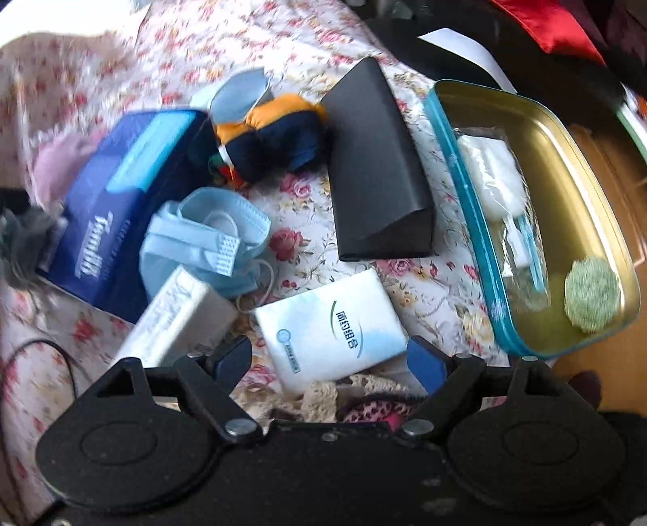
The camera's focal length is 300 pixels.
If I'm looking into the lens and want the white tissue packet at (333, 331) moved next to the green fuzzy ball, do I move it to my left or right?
left

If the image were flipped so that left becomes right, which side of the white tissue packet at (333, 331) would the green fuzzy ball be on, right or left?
left

